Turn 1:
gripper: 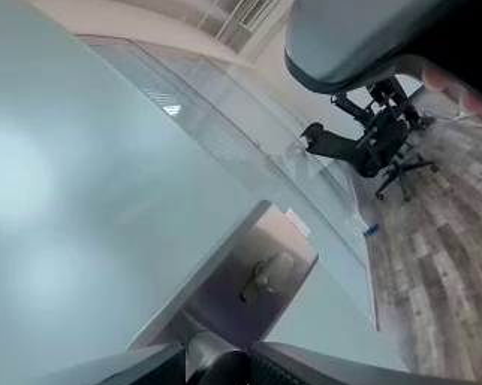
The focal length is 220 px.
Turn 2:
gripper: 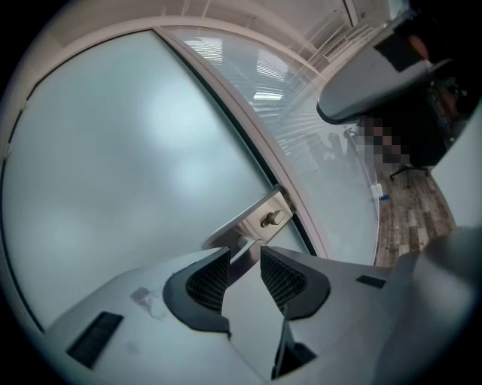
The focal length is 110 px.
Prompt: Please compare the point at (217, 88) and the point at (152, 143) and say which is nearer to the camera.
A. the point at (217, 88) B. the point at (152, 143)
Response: B

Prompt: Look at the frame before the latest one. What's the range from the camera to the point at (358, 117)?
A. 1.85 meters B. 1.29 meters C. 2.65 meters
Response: C

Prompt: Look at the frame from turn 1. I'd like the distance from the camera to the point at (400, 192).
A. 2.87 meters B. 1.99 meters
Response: B

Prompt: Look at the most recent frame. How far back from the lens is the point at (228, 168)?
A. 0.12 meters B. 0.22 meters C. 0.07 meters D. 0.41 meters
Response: B

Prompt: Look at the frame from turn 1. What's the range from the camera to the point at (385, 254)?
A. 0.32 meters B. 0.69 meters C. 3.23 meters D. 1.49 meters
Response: D

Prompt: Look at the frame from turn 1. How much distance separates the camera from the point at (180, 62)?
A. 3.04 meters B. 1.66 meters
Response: B

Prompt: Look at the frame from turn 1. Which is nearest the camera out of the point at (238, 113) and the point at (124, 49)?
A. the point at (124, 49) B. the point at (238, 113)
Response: A

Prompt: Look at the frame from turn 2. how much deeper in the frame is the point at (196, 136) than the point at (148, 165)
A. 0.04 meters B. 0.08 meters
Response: A

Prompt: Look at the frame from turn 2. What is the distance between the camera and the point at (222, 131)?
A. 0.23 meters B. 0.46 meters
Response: A

